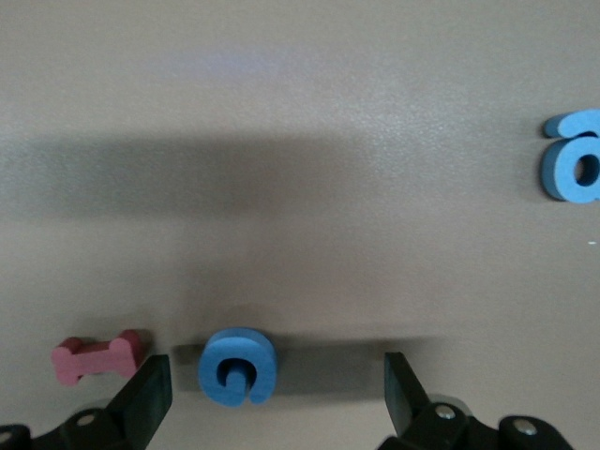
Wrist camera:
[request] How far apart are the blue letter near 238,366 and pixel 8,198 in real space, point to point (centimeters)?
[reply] 11.0 cm.
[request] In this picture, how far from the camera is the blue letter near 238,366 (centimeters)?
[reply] 14.7 cm.
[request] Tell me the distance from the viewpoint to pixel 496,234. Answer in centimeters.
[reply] 14.2 cm.
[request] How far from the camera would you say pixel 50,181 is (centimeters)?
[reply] 13.6 cm.
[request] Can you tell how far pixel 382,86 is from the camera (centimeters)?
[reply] 13.1 cm.
